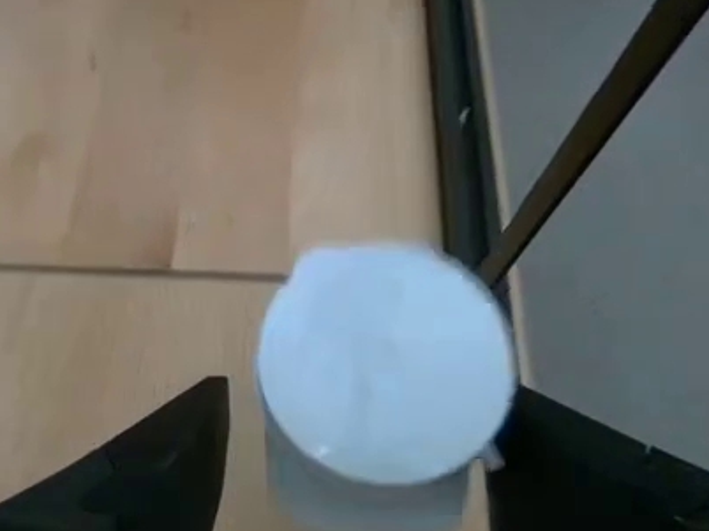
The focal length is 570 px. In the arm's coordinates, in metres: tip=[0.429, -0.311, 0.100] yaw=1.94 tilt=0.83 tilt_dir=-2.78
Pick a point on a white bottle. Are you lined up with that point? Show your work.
White bottle: pixel (385, 385)
Going straight down, the gripper lands at: (351, 398)
Gap right in the image ≈ 0.002 m
Gap up in the image ≈ -0.007 m, ignoring height (the point only appears above the landing spot because of the viewpoint)
Image right, in the arm's axes = (cos(yaw), sin(yaw)) = (cos(1.94), sin(1.94)) = (-0.361, 0.933)
Image up, in the arm's axes = (-sin(yaw), cos(yaw)) = (-0.933, -0.361)
Move = gap right × image right + gap up × image up = 0.002 × (-0.361, 0.933) + (-0.007) × (-0.933, -0.361) = (0.006, 0.004) m
Goal = tip + move = (0.429, -0.311) + (0.006, 0.004) = (0.435, -0.307) m
Distance to move = √(0.006² + 0.004²) = 0.007 m
Lined up (within 0.02 m)? 0.007 < 0.02, so yes
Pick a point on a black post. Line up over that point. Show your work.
Black post: pixel (611, 110)
Going straight down, the gripper lands at: (351, 398)
Gap right in the image ≈ 0.046 m
Gap up in the image ≈ 0.045 m
Image right, in the arm's axes = (cos(yaw), sin(yaw)) = (cos(1.94), sin(1.94)) = (-0.361, 0.933)
Image up, in the arm's axes = (-sin(yaw), cos(yaw)) = (-0.933, -0.361)
Move = gap right × image right + gap up × image up = 0.046 × (-0.361, 0.933) + 0.045 × (-0.933, -0.361) = (-0.059, 0.027) m
Goal = tip + move = (0.429, -0.311) + (-0.059, 0.027) = (0.370, -0.284) m
Distance to move = √((-0.059)² + 0.027²) = 0.065 m
Lined up before moving (within 0.02 m)? 0.065 ≥ 0.02, so no
